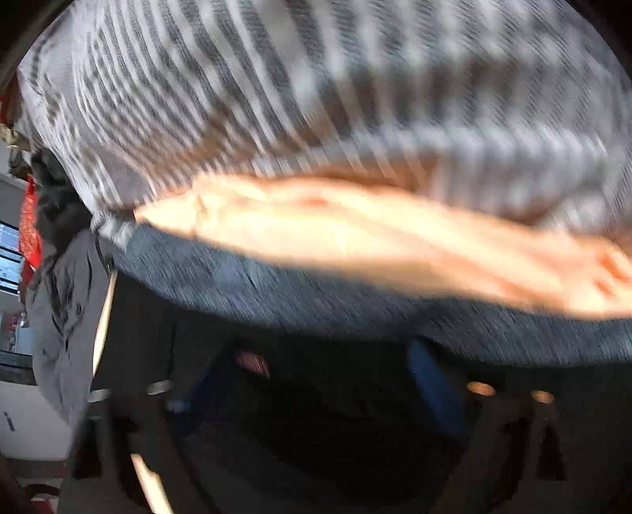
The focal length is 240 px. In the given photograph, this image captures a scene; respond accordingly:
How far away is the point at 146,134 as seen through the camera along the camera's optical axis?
0.138 m

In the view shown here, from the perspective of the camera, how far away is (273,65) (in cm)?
8.3

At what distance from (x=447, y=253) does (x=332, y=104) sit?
10.1 cm

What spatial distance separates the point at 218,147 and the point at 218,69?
0.227 ft

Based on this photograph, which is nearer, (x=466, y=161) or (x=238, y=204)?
(x=466, y=161)

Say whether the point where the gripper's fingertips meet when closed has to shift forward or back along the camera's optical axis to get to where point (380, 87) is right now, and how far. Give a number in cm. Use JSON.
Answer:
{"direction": "back", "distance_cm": 4.6}

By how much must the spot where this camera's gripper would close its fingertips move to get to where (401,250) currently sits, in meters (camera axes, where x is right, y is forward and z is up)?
(0.050, 0.009, 0.045)

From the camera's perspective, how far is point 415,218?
0.133m

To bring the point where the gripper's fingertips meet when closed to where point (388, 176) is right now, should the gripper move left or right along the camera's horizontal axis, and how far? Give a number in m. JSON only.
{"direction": "right", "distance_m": 0.043}

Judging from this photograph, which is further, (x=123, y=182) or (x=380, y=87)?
(x=123, y=182)

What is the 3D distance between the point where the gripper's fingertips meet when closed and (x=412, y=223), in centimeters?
8.3

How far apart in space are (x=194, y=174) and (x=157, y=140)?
0.161ft

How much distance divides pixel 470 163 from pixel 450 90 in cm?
4.3

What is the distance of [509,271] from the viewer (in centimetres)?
10.6

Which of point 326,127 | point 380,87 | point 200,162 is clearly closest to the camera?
point 380,87

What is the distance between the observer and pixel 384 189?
0.141 m

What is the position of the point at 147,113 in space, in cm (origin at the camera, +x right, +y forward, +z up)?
(-12.0, 11.5, 11.0)

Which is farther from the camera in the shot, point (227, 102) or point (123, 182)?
point (123, 182)

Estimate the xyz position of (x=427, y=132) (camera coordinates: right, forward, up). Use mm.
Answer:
(54, 98, 67)

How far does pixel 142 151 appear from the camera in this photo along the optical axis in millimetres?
160

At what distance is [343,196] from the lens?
0.492 feet

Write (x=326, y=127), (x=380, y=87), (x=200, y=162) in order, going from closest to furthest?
(x=380, y=87)
(x=326, y=127)
(x=200, y=162)

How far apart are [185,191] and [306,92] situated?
166 millimetres

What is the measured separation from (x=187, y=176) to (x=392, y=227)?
0.182 metres

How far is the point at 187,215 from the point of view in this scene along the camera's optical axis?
198 mm

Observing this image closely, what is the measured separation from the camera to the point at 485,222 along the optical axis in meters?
0.116

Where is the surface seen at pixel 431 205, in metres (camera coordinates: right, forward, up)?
(0.066, 0.127, 0.036)
